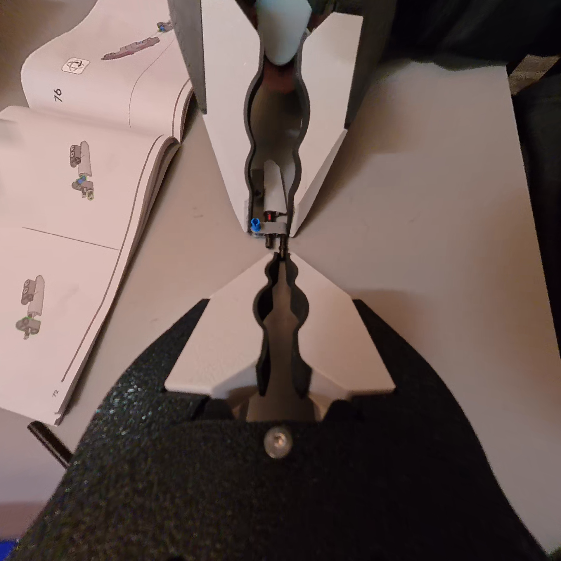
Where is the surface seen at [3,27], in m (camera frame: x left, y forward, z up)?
(0.249, 0.212, 0.227)

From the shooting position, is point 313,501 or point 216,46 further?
point 216,46

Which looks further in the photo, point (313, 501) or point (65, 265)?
point (65, 265)

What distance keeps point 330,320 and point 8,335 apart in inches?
7.68

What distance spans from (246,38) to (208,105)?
0.101 ft

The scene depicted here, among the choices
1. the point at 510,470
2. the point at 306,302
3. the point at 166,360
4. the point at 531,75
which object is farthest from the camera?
the point at 531,75

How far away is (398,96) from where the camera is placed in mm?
183

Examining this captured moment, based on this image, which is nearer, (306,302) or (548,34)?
(306,302)

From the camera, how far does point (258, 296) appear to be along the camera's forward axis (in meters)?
0.10

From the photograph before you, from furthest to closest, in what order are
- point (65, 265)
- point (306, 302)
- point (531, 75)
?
point (531, 75)
point (65, 265)
point (306, 302)

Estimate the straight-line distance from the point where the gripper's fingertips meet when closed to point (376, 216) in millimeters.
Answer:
71

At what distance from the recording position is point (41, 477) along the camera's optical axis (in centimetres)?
12.8

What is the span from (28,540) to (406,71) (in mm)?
296

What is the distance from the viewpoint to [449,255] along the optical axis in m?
0.15

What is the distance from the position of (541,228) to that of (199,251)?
23.2 centimetres

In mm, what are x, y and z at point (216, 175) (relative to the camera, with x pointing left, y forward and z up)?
(47, 171, 77)

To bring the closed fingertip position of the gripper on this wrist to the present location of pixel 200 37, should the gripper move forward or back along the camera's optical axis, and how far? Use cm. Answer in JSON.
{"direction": "back", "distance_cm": 5.1}

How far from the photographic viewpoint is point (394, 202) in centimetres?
16.2

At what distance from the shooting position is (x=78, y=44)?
191mm

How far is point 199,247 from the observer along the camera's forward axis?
158 mm

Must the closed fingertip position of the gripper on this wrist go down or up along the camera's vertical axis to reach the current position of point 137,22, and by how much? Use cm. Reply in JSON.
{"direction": "up", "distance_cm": 21.3}

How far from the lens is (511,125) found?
0.569 feet

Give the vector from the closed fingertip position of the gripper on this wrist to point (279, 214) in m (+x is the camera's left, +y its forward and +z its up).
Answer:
(0.001, 0.006, 0.030)

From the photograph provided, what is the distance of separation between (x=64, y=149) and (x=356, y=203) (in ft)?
0.68

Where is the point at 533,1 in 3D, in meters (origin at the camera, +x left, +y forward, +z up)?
(-0.163, 0.151, 0.179)

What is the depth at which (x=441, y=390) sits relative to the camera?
64mm

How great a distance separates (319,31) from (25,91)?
0.23 metres
